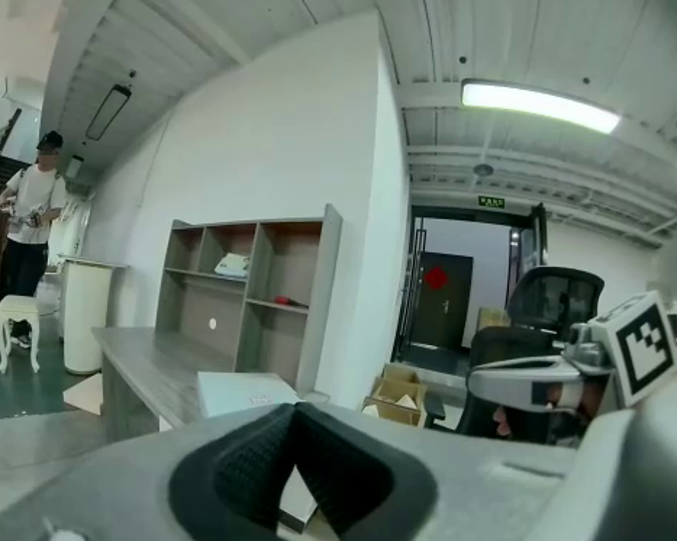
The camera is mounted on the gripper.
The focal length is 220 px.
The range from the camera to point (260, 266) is 74.3cm.
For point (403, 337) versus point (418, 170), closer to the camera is point (418, 170).
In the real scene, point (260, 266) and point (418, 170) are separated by 287.4cm, point to point.
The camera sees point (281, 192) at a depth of 87.5cm.
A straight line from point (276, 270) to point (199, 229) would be 44.5cm long.
